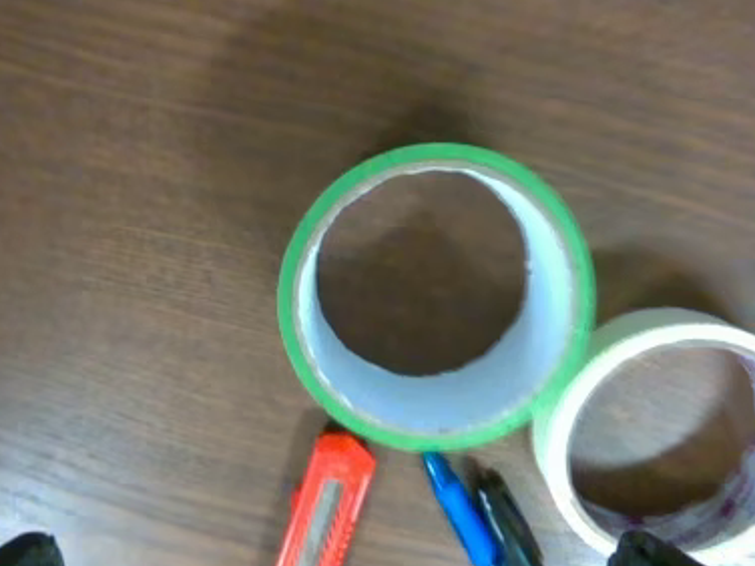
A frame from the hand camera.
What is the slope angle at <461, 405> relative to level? 86°
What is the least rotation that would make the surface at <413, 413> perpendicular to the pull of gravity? 87°
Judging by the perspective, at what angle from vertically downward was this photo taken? 10°
